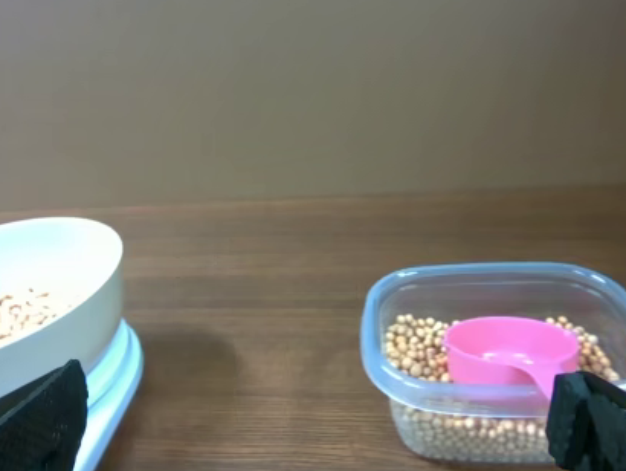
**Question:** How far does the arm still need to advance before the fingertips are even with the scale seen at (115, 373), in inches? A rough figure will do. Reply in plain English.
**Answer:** Counting only the direction the gripper points, the scale seen at (115, 373) is ahead of the jaw tips by 7 in.

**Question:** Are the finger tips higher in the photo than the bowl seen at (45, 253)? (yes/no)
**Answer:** No.

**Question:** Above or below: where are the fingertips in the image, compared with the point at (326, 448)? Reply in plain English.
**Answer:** The fingertips appear above the point at (326, 448) in the image.

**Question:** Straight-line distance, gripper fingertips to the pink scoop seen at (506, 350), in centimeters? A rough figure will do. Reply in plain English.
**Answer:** Right now, the pink scoop seen at (506, 350) is 25 cm from the gripper tips.

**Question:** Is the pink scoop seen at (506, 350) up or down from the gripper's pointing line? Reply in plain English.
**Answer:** In the gripper's frame, pointing straight at the pink scoop seen at (506, 350) requires the gripper to move down.

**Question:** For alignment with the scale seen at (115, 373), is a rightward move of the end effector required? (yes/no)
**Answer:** No

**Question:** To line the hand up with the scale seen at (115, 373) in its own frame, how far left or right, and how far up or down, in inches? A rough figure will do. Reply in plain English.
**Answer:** The alignment correction needed for the scale seen at (115, 373) in the gripper's frame is 6 in to the left and 6 in down.

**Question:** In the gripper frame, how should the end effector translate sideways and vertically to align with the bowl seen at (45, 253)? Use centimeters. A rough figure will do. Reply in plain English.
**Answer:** The sideways and vertical offset from the gripper's axis to the bowl seen at (45, 253) is 22 cm to the left and 12 cm down.

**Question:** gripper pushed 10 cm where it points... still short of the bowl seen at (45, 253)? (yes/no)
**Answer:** Yes

